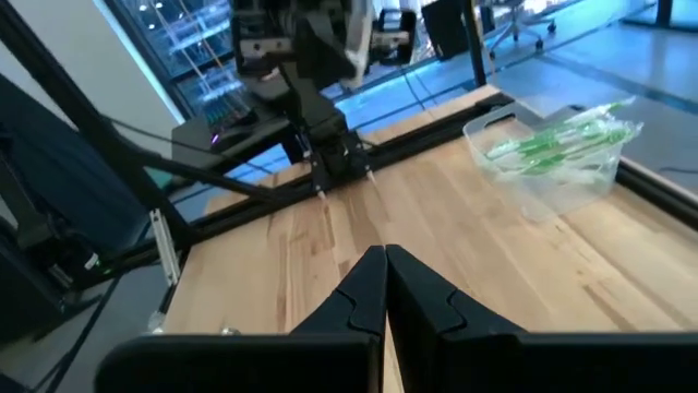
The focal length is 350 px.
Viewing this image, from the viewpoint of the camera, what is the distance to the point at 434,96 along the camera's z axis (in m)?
3.103

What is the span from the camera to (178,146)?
1.146 metres

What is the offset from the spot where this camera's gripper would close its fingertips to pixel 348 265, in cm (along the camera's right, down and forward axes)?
(-2.2, 8.7, 43.0)

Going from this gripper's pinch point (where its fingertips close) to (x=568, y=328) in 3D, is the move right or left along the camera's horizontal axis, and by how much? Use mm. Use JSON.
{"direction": "right", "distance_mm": 204}

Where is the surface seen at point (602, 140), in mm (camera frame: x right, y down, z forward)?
(300, -68, 424)

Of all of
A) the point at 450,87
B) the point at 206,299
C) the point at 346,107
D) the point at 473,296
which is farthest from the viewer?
the point at 346,107

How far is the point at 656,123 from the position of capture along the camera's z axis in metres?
1.822

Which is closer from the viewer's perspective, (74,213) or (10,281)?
(10,281)

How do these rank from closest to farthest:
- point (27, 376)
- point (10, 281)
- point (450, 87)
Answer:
1. point (27, 376)
2. point (10, 281)
3. point (450, 87)

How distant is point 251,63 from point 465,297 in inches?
12.74

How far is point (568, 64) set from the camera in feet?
8.848

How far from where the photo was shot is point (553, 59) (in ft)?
9.444

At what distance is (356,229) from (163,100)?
346.6 centimetres

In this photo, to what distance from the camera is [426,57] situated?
3.567 metres

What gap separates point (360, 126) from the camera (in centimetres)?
326.0

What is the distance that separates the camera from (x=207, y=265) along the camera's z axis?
2.225ft

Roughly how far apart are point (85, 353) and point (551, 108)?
2590mm

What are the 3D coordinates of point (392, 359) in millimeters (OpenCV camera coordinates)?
(41, 183, 394)

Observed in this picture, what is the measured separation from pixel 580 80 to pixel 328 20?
2.752 m

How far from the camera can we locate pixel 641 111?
6.385 feet

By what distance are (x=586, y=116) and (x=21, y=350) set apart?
322.4 cm

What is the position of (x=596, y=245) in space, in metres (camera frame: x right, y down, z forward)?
(0.285, 0.058, 0.414)

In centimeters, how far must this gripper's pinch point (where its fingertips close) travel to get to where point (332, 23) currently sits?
28.9

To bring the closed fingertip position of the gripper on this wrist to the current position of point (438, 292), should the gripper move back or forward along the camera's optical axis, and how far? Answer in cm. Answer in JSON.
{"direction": "back", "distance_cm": 3.7}

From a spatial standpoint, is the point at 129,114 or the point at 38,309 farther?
the point at 129,114

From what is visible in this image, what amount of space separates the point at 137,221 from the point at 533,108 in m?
3.331

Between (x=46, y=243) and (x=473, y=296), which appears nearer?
(x=473, y=296)
